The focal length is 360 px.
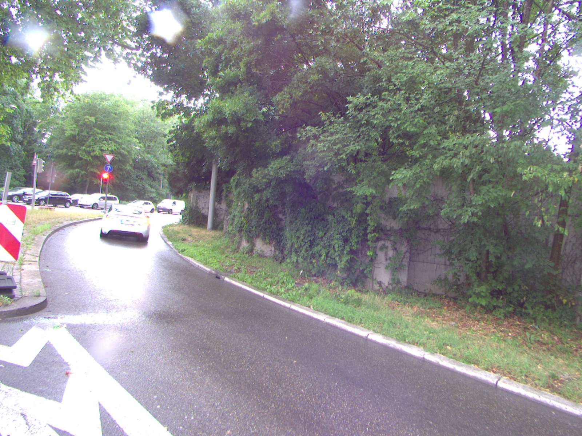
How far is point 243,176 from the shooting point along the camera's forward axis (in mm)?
12117

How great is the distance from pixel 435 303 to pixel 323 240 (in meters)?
3.32

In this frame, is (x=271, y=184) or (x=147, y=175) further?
(x=147, y=175)

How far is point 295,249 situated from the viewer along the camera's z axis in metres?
10.6

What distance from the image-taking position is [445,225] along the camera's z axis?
9840 millimetres

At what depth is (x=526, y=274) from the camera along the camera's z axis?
24.0 ft

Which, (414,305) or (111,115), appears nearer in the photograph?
(414,305)

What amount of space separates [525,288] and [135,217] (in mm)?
13839

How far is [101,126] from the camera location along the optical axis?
5719 cm

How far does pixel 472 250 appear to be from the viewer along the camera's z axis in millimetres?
7169

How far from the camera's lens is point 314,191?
1056 centimetres

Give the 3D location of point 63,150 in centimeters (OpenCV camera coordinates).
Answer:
(-3323, -948, 5481)

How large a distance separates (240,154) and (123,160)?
54180mm

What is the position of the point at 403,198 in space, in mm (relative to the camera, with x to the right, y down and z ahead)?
(2926, -473, 9209)

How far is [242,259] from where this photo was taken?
12.0m

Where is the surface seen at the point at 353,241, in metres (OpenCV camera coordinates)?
(1.58, 0.58, 9.00)

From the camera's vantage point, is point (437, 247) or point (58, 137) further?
point (58, 137)

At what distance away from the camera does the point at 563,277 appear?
7562 millimetres

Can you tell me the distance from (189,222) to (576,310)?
2232 centimetres

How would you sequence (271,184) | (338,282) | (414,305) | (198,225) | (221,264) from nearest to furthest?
(414,305)
(338,282)
(271,184)
(221,264)
(198,225)

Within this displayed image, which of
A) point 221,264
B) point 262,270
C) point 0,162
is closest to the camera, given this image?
point 262,270

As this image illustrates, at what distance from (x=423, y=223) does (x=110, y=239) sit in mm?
12287

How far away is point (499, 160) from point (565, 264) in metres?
3.70
